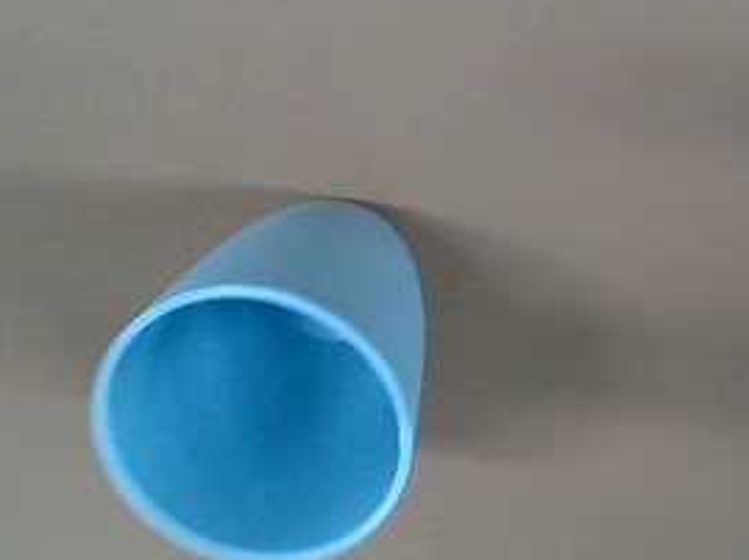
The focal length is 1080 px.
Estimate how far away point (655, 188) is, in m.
0.35
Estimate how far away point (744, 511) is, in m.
0.39
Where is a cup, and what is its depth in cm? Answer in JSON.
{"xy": [251, 408], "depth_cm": 32.7}
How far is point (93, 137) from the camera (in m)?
0.35
